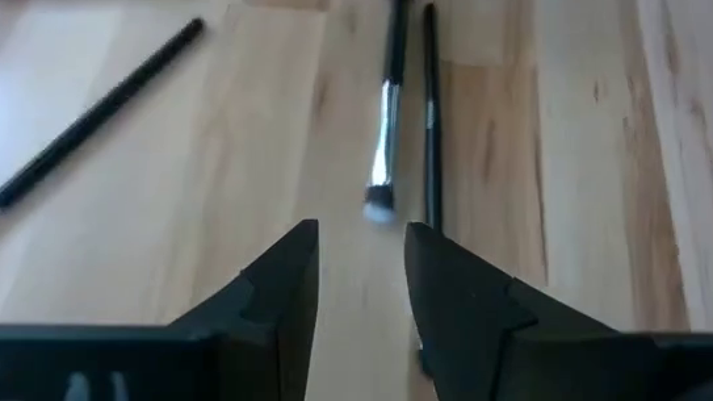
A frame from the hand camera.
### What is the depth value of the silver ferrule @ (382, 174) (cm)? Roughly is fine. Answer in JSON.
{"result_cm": 15}

